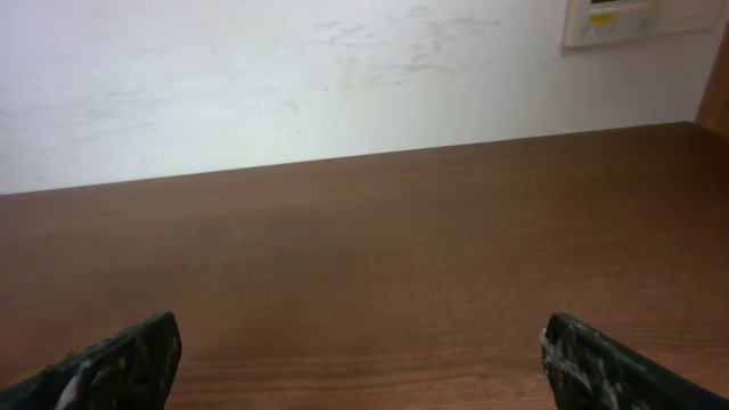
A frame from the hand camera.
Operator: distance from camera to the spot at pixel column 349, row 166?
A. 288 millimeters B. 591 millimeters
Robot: B. 591 millimeters
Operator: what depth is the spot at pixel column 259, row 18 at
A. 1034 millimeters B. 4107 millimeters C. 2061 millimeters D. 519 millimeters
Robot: D. 519 millimeters
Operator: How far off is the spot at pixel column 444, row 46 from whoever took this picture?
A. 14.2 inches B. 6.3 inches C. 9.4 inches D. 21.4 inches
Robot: D. 21.4 inches
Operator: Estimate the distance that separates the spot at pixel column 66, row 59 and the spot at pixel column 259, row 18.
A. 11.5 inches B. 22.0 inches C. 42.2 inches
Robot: A. 11.5 inches
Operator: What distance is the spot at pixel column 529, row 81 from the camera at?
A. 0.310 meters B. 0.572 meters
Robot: B. 0.572 meters
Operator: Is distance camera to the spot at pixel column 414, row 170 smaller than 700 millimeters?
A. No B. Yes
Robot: B. Yes
